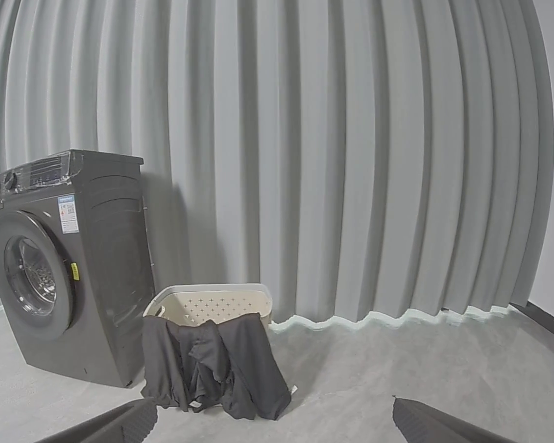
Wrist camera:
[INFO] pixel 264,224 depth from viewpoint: 120.6 cm
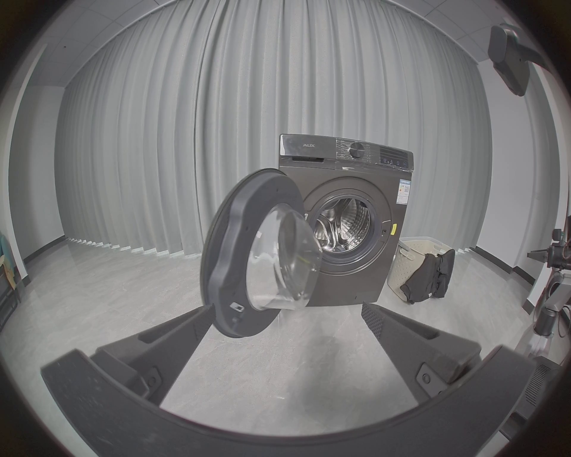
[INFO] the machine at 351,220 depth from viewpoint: 89.8 cm
